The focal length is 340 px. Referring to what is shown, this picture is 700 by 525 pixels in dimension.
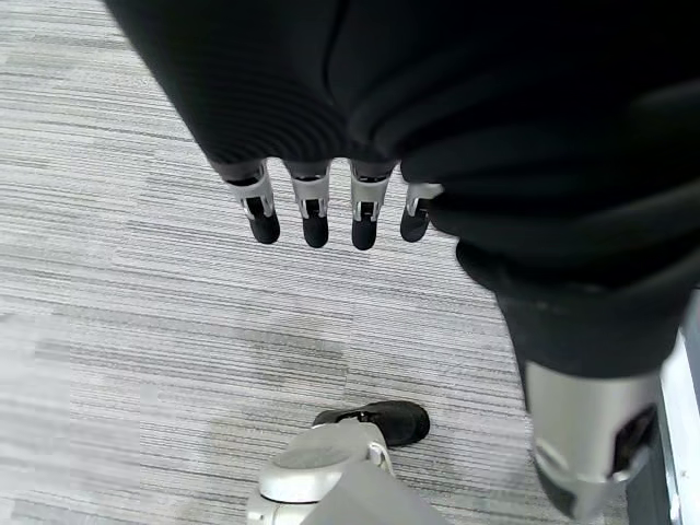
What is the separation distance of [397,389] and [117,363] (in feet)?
1.558

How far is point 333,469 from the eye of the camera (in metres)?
0.235

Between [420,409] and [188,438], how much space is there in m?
0.375

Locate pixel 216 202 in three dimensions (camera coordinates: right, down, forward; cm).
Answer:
(-28.4, -16.1, 69.5)

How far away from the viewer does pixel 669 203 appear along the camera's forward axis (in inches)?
1.32

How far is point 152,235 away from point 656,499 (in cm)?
91.6

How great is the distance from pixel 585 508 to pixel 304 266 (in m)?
0.607

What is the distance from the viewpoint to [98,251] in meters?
0.648

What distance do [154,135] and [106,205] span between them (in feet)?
0.641

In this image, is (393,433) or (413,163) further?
(393,433)

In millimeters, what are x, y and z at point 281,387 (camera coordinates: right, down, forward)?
(-125, 178, 575)

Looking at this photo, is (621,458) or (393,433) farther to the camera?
(393,433)

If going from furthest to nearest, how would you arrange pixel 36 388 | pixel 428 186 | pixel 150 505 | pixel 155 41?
pixel 36 388
pixel 150 505
pixel 428 186
pixel 155 41

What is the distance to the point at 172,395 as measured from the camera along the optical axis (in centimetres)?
56.4

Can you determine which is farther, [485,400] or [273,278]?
[273,278]

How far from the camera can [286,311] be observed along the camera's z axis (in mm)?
620

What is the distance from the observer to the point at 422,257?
0.658 m

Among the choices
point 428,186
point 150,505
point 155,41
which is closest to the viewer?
point 155,41

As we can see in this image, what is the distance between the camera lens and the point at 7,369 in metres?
0.569

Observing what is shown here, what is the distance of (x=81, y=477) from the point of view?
521 mm

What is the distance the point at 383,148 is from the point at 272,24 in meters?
0.027

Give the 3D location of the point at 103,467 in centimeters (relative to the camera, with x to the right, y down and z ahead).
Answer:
(-38.9, 28.7, 52.6)

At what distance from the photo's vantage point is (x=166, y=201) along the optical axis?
69.3 centimetres
